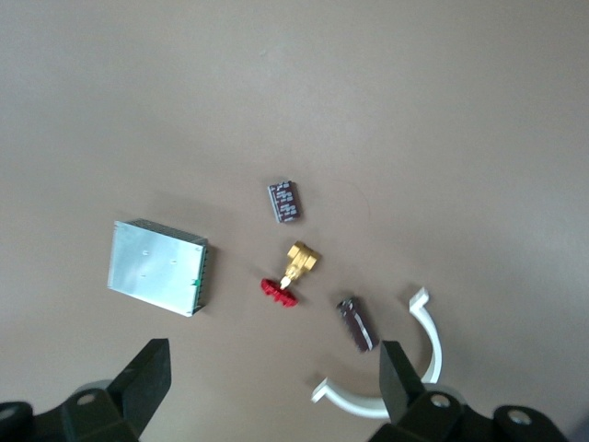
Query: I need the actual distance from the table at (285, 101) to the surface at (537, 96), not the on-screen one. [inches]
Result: 10.7
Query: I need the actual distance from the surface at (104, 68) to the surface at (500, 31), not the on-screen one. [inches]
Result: 19.1
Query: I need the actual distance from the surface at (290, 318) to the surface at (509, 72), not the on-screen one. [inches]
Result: 14.9
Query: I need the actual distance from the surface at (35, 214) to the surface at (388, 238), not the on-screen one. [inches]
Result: 20.7
